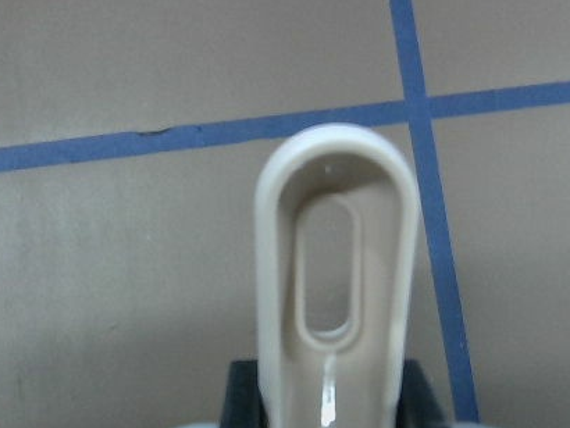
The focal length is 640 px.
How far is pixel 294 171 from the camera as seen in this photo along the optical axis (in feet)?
0.469

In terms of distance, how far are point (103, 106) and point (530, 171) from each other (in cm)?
17.8

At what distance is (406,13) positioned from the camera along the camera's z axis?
27.8 centimetres

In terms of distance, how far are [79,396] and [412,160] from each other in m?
0.164

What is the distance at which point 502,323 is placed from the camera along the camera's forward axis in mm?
261

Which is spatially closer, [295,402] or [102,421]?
[295,402]

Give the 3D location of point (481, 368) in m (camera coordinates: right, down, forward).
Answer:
(0.079, 0.063, 0.257)

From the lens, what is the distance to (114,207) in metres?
0.257

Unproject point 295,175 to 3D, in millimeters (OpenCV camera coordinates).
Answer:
(2, -9, 145)

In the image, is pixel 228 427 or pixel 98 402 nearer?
pixel 228 427

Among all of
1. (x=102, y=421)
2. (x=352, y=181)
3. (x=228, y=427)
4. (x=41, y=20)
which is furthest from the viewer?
(x=41, y=20)

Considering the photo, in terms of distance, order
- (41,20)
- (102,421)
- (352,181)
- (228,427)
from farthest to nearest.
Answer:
(41,20), (102,421), (352,181), (228,427)

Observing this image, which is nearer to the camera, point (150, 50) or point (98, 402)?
point (98, 402)

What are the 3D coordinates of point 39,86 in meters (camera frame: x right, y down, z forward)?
(-0.099, -0.051, 0.262)

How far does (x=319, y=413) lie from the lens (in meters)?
0.160

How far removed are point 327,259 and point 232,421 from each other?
0.143 meters

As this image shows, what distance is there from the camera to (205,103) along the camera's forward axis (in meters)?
0.266

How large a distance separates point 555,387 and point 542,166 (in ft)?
0.299

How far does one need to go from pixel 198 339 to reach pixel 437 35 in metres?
0.162

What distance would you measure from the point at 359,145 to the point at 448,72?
14.6 centimetres

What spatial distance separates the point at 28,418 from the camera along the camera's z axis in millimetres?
243

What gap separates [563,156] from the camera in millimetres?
274

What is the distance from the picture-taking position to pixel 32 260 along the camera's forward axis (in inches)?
9.92
